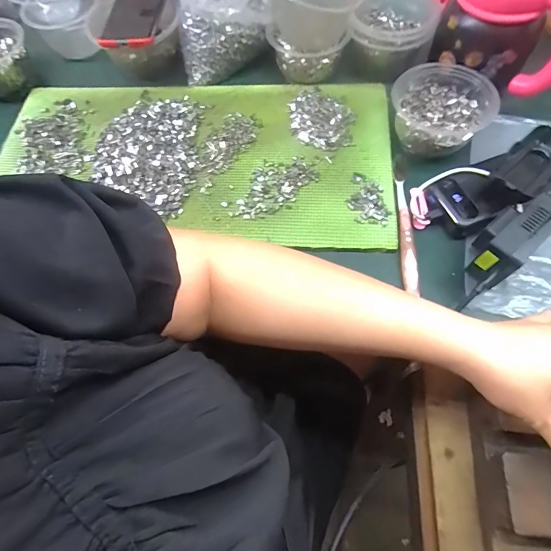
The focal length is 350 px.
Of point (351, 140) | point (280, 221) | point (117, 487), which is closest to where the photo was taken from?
point (117, 487)

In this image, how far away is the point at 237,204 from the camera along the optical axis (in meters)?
0.417

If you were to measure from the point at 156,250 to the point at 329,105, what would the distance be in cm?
36.7

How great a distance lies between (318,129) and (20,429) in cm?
43.8

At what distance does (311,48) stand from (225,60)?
0.129 m

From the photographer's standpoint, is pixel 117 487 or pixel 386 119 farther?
pixel 386 119

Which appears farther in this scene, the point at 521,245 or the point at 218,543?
the point at 521,245

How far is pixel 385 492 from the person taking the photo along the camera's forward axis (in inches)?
36.69

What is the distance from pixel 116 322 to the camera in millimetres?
192

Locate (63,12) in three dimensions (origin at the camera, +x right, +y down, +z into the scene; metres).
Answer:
(-0.420, -0.520, 0.691)

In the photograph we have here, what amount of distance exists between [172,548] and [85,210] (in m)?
0.179

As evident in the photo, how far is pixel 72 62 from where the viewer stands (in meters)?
0.591

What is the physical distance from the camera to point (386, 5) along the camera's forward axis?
51.3cm

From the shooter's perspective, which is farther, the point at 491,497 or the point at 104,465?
the point at 491,497

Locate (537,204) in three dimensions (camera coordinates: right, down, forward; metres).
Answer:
(0.238, -0.065, 0.317)

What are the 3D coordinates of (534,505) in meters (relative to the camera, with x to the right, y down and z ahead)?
(0.185, 0.164, 0.249)

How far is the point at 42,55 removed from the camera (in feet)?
1.850

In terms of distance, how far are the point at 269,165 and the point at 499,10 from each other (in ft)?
1.001

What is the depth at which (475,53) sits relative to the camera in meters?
0.424

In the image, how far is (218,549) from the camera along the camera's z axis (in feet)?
0.521

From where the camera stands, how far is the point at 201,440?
18.8 centimetres

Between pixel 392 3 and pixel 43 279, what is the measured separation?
0.603m

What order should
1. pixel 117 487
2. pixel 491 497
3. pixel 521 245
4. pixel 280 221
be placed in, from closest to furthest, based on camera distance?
pixel 117 487 → pixel 491 497 → pixel 521 245 → pixel 280 221
